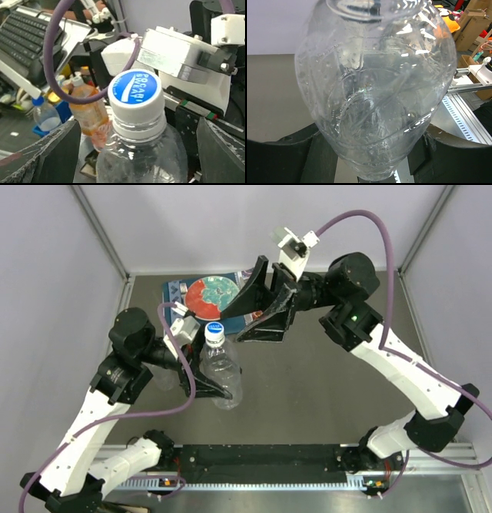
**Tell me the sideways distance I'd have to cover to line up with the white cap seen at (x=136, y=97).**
Left 0.1 cm.

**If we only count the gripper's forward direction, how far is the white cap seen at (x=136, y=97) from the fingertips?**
~1.4 cm.

